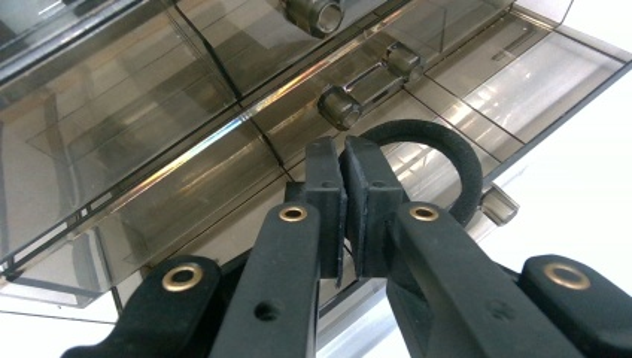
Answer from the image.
Which one is less deep in the scene, the drawer knobs near [339, 108] or the point at [486, 246]? Answer: The drawer knobs near [339, 108] are closer to the camera.
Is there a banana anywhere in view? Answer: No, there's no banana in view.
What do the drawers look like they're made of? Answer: Clear, tinted plastic
Now find how far the drawer knobs near [339, 108] is from the point at [38, 118]. Answer: Approximately 0.072 m.
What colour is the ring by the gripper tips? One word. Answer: Black
